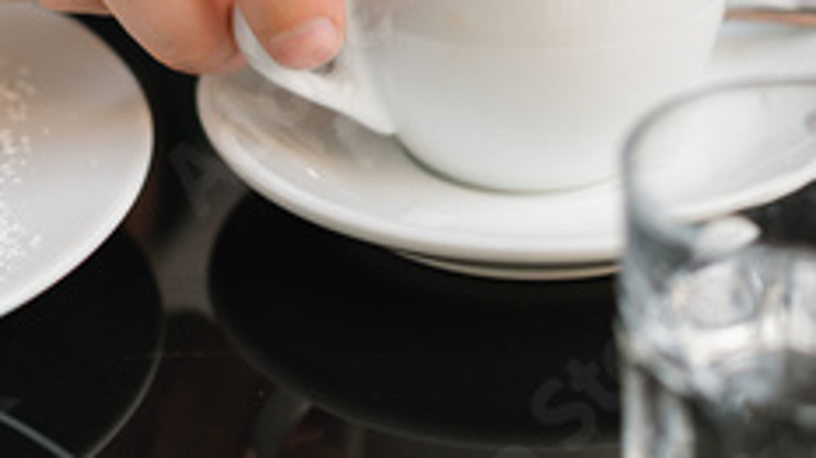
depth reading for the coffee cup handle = 0.61 m
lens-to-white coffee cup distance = 0.57 m
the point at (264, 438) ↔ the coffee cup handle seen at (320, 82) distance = 0.10 m
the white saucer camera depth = 0.60 m
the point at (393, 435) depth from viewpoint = 0.54 m
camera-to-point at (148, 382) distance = 0.56 m
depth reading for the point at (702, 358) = 0.50 m
